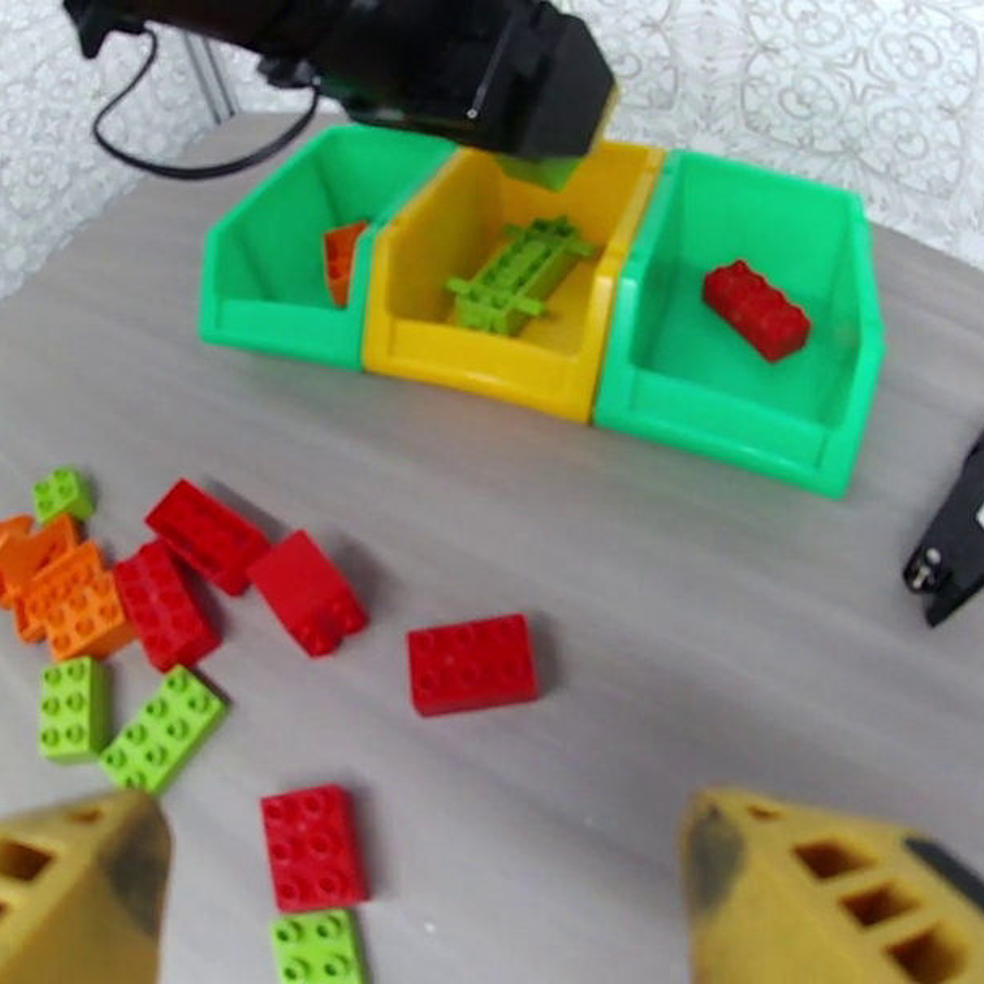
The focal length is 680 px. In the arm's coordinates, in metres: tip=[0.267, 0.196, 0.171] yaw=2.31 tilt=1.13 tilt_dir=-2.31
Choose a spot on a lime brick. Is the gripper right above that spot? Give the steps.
Lime brick: at (151, 750)
Spot straight below the gripper: (526, 887)
Gap right in the image ≈ -0.157 m
Gap up in the image ≈ 0.054 m
Image right, in the arm's axes = (cos(yaw), sin(yaw)) = (cos(2.31), sin(2.31)) = (-0.674, 0.739)
Image up, in the arm's axes = (-sin(yaw), cos(yaw)) = (-0.739, -0.674)
Move = gap right × image right + gap up × image up = -0.157 × (-0.674, 0.739) + 0.054 × (-0.739, -0.674) = (0.066, -0.152) m
Goal = tip + move = (0.267, 0.196) + (0.066, -0.152) = (0.333, 0.044) m
Length of the move = √(0.066² + (-0.152)²) = 0.166 m
Lined up (within 0.02 m)? 0.166 ≥ 0.02, so no
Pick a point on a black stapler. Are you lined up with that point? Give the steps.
Black stapler: at (973, 538)
Spot straight below the gripper: (526, 887)
Gap right in the image ≈ 0.218 m
Gap up in the image ≈ 0.104 m
Image right, in the arm's axes = (cos(yaw), sin(yaw)) = (cos(2.31), sin(2.31)) = (-0.674, 0.739)
Image up, in the arm's axes = (-sin(yaw), cos(yaw)) = (-0.739, -0.674)
Move = gap right × image right + gap up × image up = 0.218 × (-0.674, 0.739) + 0.104 × (-0.739, -0.674) = (-0.224, 0.091) m
Goal = tip + move = (0.267, 0.196) + (-0.224, 0.091) = (0.043, 0.287) m
Length of the move = √((-0.224)² + 0.091²) = 0.242 m
Lined up (within 0.02 m)? 0.242 ≥ 0.02, so no
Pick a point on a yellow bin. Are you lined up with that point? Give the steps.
Yellow bin: at (444, 237)
Spot straight below the gripper: (526, 887)
Gap right in the image ≈ -0.015 m
Gap up in the image ≈ 0.318 m
Image right, in the arm's axes = (cos(yaw), sin(yaw)) = (cos(2.31), sin(2.31)) = (-0.674, 0.739)
Image up, in the arm's axes = (-sin(yaw), cos(yaw)) = (-0.739, -0.674)
Move = gap right × image right + gap up × image up = -0.015 × (-0.674, 0.739) + 0.318 × (-0.739, -0.674) = (-0.225, -0.225) m
Goal = tip + move = (0.267, 0.196) + (-0.225, -0.225) = (0.042, -0.029) m
Length of the move = √((-0.225)² + (-0.225)²) = 0.318 m
Lined up (within 0.02 m)? 0.318 ≥ 0.02, so no
